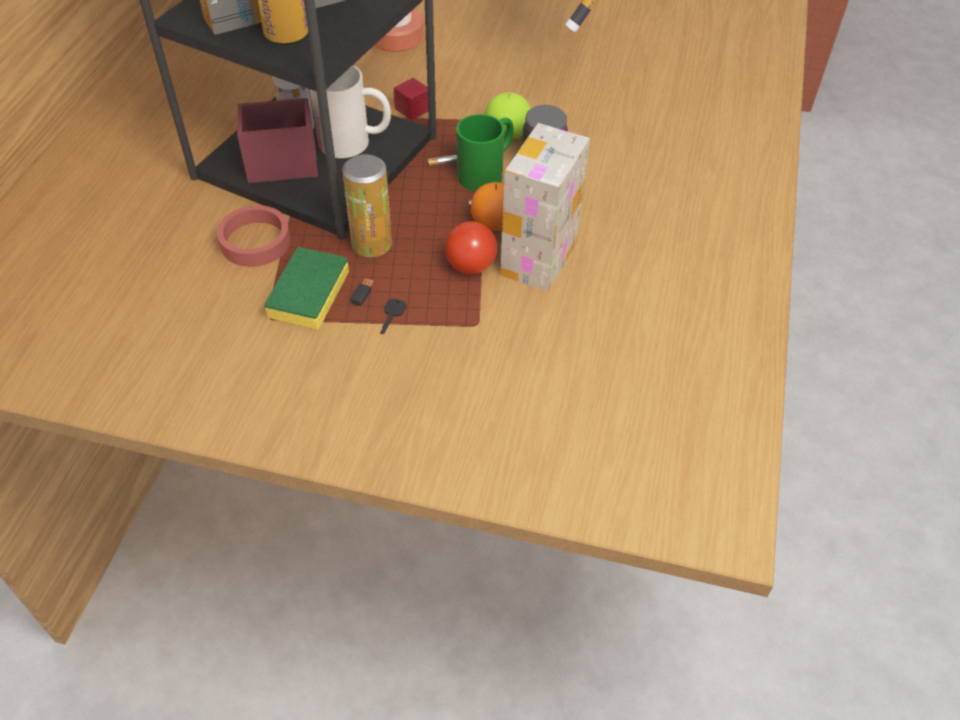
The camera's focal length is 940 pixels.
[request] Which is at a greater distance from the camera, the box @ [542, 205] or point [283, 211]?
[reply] point [283, 211]
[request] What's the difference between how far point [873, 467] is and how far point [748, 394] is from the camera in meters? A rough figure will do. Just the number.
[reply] 0.9
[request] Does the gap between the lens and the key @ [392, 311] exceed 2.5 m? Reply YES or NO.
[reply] NO
